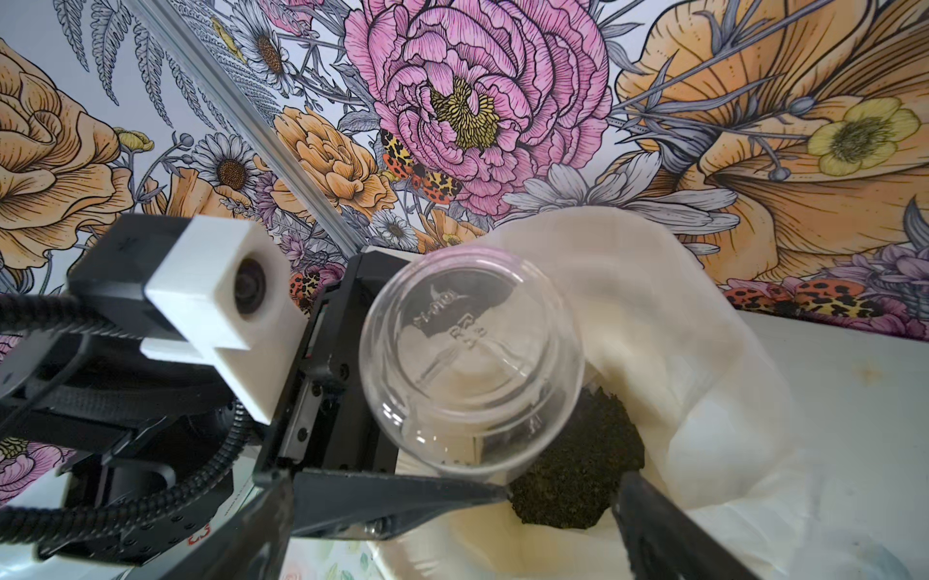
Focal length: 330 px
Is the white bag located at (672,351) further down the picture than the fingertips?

No.

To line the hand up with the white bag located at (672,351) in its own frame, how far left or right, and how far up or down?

Move the gripper 6.7in right and 2.3in down.

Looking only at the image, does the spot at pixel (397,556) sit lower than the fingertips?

Yes.

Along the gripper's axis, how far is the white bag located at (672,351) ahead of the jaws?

Close to 6.0in.

